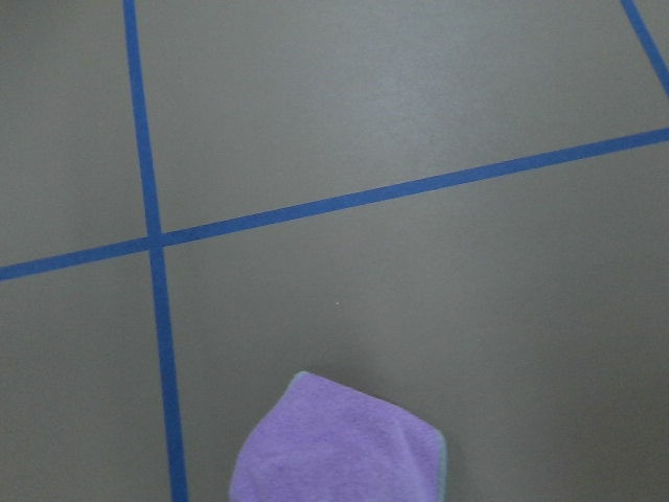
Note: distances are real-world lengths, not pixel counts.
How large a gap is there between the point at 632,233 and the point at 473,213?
0.351ft

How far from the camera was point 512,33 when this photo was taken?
14.86 inches

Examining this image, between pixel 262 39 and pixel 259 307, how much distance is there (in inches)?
8.54

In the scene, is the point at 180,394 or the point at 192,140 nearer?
the point at 180,394

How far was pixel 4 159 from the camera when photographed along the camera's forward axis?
0.364 meters

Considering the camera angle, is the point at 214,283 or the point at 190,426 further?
the point at 214,283

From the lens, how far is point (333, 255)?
33.1cm

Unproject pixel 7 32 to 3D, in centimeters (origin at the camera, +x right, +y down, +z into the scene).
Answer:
(-27.3, -18.0, 39.9)

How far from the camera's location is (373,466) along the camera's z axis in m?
0.258

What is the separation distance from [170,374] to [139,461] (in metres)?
0.054

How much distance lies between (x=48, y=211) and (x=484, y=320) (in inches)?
12.41

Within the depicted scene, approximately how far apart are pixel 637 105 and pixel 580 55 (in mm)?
56

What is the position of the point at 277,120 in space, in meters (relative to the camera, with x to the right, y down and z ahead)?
(-0.044, -0.097, 0.364)

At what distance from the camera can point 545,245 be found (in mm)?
327

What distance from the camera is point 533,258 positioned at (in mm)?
324

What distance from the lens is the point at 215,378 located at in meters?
0.310

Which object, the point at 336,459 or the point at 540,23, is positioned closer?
the point at 336,459

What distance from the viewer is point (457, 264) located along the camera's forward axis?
325mm

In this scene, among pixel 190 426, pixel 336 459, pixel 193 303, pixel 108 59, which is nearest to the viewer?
pixel 336 459

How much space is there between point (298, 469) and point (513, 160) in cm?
24.9

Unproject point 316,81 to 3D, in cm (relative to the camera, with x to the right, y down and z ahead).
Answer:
(-1.5, -13.0, 37.3)

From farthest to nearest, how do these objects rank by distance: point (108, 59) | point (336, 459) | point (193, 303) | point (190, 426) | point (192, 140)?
point (108, 59)
point (192, 140)
point (193, 303)
point (190, 426)
point (336, 459)

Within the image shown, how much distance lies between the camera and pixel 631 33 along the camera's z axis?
37.3 centimetres
